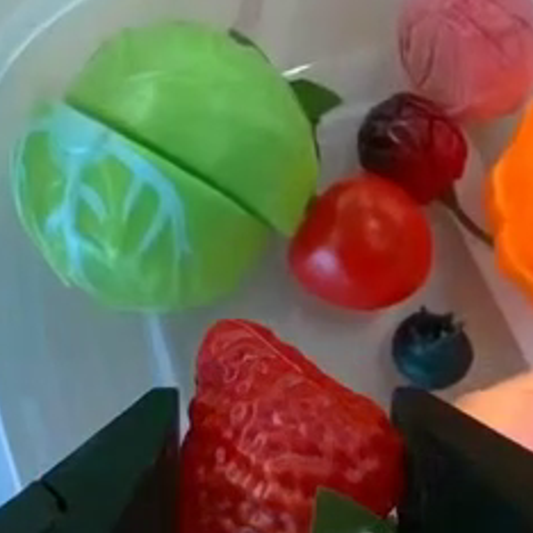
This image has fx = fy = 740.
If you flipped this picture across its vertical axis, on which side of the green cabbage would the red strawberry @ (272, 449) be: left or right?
left

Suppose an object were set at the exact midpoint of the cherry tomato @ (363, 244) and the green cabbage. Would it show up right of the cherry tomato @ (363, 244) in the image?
no

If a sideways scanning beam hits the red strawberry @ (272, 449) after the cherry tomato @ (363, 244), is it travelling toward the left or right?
left

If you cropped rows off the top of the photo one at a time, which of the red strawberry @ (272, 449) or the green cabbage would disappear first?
the green cabbage

